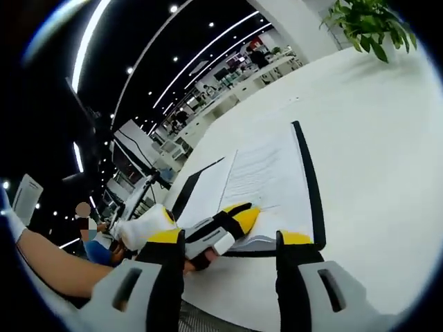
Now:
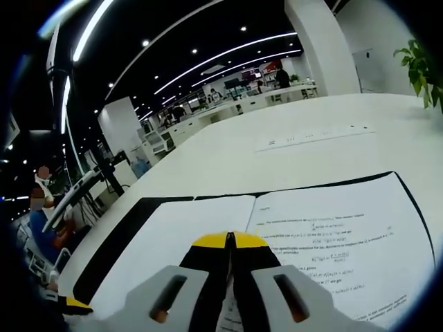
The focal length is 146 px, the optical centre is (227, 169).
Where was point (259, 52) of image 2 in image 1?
[235, 37]
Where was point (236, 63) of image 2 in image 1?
[218, 54]
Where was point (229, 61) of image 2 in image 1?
[211, 55]
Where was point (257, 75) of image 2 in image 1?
[240, 59]
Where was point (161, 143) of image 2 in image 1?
[177, 148]
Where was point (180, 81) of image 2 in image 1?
[173, 88]
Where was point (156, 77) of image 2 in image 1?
[150, 93]
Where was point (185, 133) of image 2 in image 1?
[196, 134]
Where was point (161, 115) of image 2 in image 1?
[166, 124]
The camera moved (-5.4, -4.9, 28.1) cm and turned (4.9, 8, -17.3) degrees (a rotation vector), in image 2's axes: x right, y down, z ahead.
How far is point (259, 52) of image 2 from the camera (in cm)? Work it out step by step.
Match in image 1: (235, 37)
Lens distortion: too large to triangulate
Estimated depth ~ 465.6 cm
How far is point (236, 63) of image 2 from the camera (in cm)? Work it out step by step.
Match in image 1: (218, 54)
Lens distortion: too large to triangulate
Estimated depth ~ 511.2 cm
